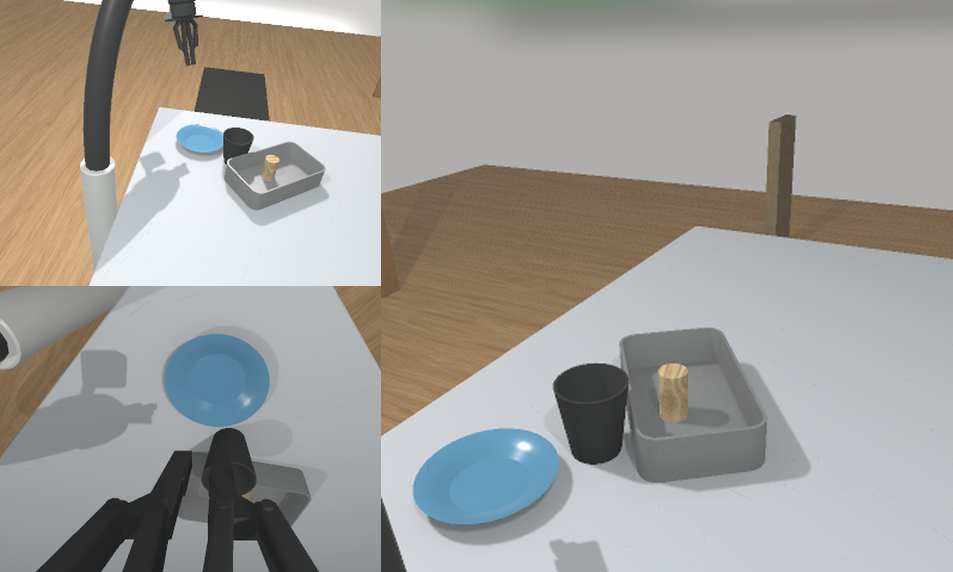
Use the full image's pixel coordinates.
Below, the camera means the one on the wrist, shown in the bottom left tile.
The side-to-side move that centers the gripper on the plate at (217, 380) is 0.7 cm right.
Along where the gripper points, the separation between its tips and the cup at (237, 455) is 19.7 cm.
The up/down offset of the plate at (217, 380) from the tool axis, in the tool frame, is 1.4 cm up.
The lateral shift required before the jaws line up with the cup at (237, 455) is 3.6 cm right.
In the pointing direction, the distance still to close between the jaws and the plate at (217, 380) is 23.1 cm.
